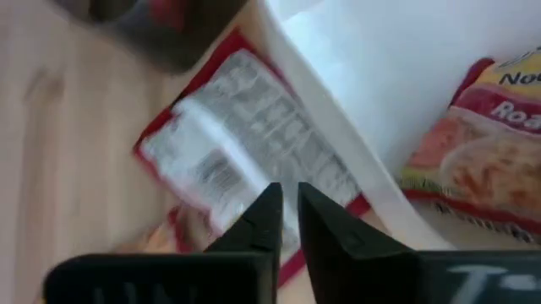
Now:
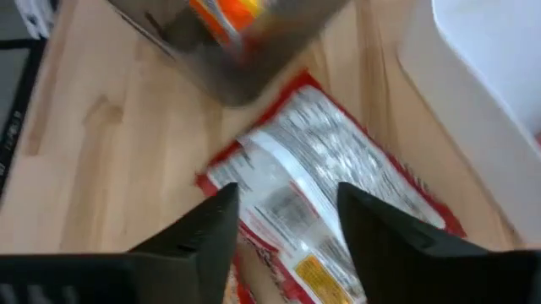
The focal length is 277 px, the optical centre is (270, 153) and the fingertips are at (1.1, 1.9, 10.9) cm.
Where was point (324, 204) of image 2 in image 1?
[250, 166]
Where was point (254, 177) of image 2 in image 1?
[187, 145]
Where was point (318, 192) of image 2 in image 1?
[244, 156]
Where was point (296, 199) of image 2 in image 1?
[224, 164]
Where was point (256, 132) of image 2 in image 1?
[189, 100]
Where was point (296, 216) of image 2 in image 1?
[224, 179]
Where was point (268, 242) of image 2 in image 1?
[200, 204]
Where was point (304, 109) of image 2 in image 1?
[235, 74]
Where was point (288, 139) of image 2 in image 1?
[218, 107]
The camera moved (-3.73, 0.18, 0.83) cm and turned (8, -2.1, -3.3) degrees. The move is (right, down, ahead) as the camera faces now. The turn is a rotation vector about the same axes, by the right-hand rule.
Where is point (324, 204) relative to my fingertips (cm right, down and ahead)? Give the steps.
Match in image 1: (250, 166)
Lens distortion: small
Without the rotation = (250, 166) rotated by (-8, 2.1, 3.3) degrees = (258, 204)
Shift in x = 258 - 324 = -66 px
Pixels from centre = 258 - 270 = -12 px
Depth = (focal length × move right - pixels from centre × move ahead) / shift = (277 × (-3.73) - (-12) × 0.83) / (-66) = (-1033.21 - (-9.96)) / (-66) = -1023.25 / (-66) = 15.5 cm
Right of the camera = (x - centre x) × depth / focal length = (324 - 270) × 15.5 / 277 = 3.0 cm
Down from the camera = (y - centre y) × depth / focal length = (204 - 153) × 15.5 / 277 = 2.9 cm
Offset = (right, down, depth) - fingertips = (3.0, 2.9, 15.5) - (1.1, 1.9, 10.9) = (1.9, 1.0, 4.6) cm
Is that point where the fingertips would close? no
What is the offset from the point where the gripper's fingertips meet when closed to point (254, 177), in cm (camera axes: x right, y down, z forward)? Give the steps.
Match in image 1: (187, 145)
Lens distortion: small
Without the rotation = (187, 145) rotated by (-8, 2.1, 3.3) degrees = (197, 179)
Shift in x = 197 - 254 = -57 px
Pixels from centre = 197 - 270 = -73 px
Depth = (focal length × move right - pixels from centre × move ahead) / shift = (277 × (-3.73) - (-73) × 0.83) / (-57) = (-1033.21 - (-60.59)) / (-57) = -972.62 / (-57) = 17.1 cm
Right of the camera = (x - centre x) × depth / focal length = (254 - 270) × 17.1 / 277 = -1.0 cm
Down from the camera = (y - centre y) × depth / focal length = (177 - 153) × 17.1 / 277 = 1.5 cm
Offset = (right, down, depth) - fingertips = (-1.0, 1.5, 17.1) - (1.1, 1.9, 10.9) = (-2.1, -0.4, 6.2) cm
Is that point where the fingertips would close? no
